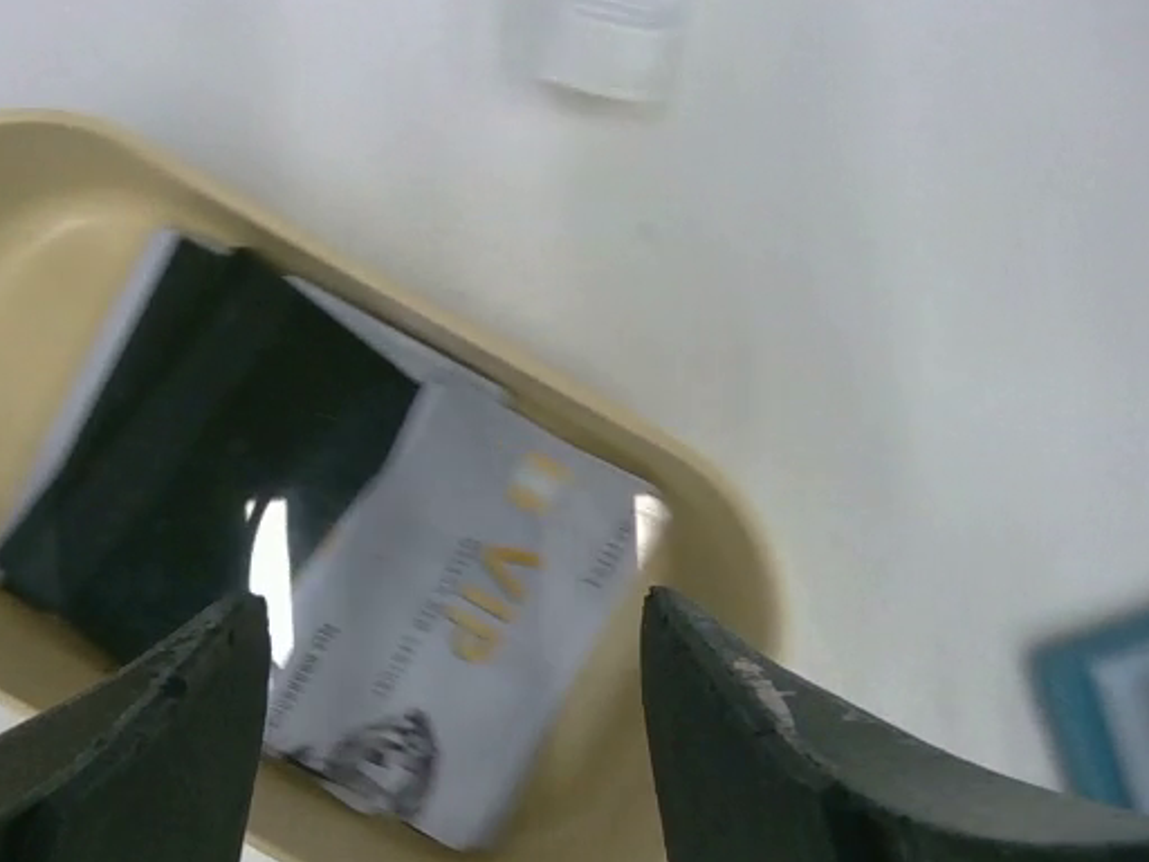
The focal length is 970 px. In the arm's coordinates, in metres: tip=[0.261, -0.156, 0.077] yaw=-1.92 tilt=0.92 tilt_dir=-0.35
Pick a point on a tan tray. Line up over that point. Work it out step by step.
Tan tray: pixel (3, 225)
Going straight down, the gripper lands at: (453, 590)
Error right in the image: about -0.097 m
Error up in the image: about 0.080 m
Image right, in the arm's axes = (cos(yaw), sin(yaw)) = (cos(-1.92), sin(-1.92)) = (-0.342, -0.940)
Image up, in the arm's axes = (-sin(yaw), cos(yaw)) = (0.940, -0.342)
Move = error right * image right + error up * image up = -0.097 * (-0.342, -0.940) + 0.080 * (0.940, -0.342) = (0.108, 0.064) m
Target = tip + move = (0.261, -0.156) + (0.108, 0.064) = (0.369, -0.092) m
Length of the move = sqrt(0.108^2 + 0.064^2) = 0.126 m
Already lined up (within 0.02 m)? 0.126 >= 0.02, so no
